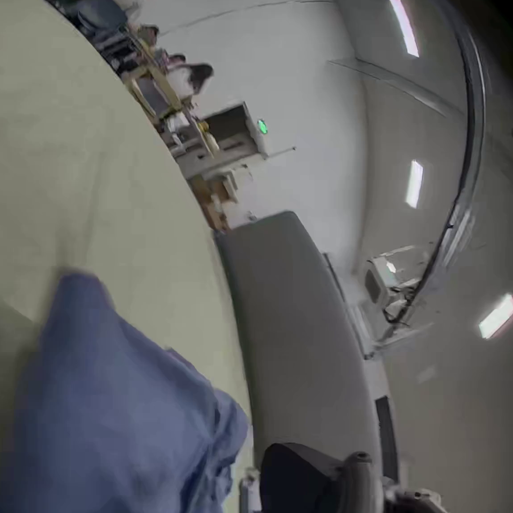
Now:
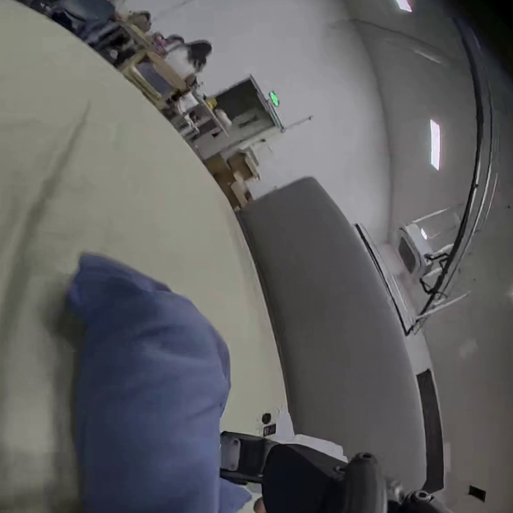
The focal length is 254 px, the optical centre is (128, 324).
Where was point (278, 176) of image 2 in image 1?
[255, 202]
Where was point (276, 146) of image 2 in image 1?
[257, 172]
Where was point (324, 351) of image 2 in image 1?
[287, 378]
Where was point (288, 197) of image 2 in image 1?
[267, 230]
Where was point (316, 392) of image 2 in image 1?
[278, 415]
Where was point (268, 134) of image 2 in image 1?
[250, 160]
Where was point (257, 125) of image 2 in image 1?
[241, 150]
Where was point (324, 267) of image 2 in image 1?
[294, 300]
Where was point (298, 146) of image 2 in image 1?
[277, 175]
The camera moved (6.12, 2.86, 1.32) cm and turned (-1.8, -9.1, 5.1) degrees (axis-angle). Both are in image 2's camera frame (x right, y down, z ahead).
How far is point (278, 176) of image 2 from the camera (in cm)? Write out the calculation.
Same point in image 1: (255, 202)
Lens distortion: too large to triangulate
Estimated depth ≈ 535.2 cm
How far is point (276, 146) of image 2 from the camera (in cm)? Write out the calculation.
Same point in image 1: (257, 172)
Lens distortion: too large to triangulate
Estimated depth ≈ 457.2 cm
